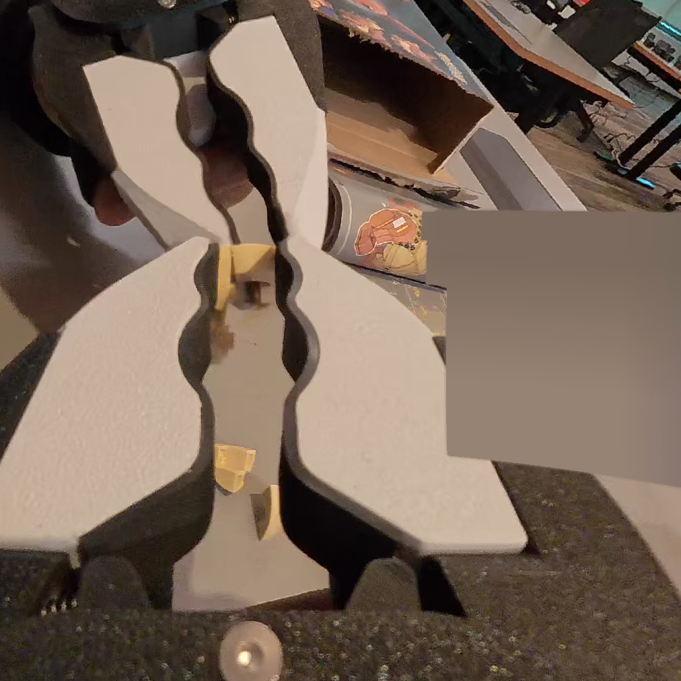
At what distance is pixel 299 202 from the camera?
0.497ft

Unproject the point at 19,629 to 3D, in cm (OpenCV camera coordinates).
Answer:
(-3.1, 2.7, 5.0)

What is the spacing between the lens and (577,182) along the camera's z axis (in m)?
3.863

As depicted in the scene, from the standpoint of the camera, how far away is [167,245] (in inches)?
5.79

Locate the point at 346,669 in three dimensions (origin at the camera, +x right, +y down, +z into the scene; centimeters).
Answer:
(0.0, 2.9, 5.3)

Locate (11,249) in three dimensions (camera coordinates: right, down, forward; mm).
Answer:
(-154, -43, 228)

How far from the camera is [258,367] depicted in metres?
0.270

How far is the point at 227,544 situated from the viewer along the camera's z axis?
0.211 m

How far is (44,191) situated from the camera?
0.259 m

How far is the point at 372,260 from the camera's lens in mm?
347

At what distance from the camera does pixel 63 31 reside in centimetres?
15.5

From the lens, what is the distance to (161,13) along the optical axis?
6.26 inches
